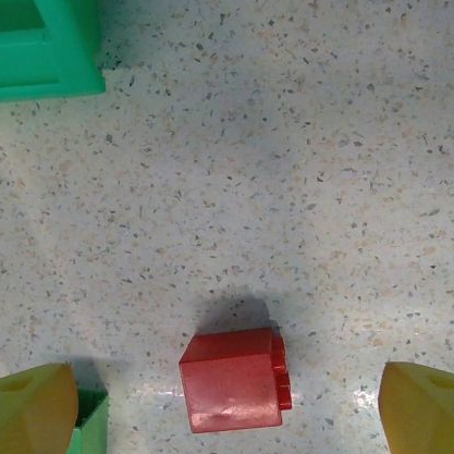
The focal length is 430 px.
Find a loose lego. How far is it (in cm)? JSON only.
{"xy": [235, 380], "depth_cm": 17.3}
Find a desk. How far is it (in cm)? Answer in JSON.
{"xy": [360, 179], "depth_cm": 18.8}
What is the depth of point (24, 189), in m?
0.209
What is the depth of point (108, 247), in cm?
20.7
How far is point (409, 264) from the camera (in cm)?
18.9
